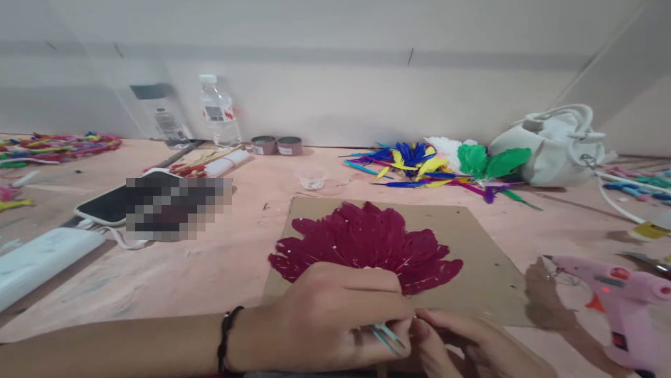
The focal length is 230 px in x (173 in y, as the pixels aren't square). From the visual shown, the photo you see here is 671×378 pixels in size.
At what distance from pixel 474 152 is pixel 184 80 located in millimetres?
708

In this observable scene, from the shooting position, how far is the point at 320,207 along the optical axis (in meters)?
0.402

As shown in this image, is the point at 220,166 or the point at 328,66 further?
the point at 328,66

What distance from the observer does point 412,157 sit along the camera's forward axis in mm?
561

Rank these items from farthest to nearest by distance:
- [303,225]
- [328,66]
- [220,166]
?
[328,66], [220,166], [303,225]

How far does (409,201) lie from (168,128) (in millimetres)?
616

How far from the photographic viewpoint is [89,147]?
0.559 metres

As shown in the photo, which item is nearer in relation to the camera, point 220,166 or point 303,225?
point 303,225

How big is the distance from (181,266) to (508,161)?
2.061ft

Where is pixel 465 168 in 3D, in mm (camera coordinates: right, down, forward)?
(291, -61, 515)

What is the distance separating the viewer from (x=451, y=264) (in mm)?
307

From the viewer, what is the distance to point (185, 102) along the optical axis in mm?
542

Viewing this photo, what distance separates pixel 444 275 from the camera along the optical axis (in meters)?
0.291

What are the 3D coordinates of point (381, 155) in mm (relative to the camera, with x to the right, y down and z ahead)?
(119, -115, 590)

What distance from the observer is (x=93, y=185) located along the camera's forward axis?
44.0cm

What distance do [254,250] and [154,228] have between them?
0.171 meters

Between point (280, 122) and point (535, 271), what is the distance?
0.634m

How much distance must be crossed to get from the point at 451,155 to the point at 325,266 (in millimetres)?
506

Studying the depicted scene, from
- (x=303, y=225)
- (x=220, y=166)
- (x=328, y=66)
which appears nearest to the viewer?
(x=303, y=225)

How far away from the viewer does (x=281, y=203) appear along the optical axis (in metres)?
0.412

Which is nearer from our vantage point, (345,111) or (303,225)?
(303,225)

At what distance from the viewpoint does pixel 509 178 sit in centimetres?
51.9

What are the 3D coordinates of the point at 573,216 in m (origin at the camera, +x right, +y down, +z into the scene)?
(0.430, 0.064, 0.423)
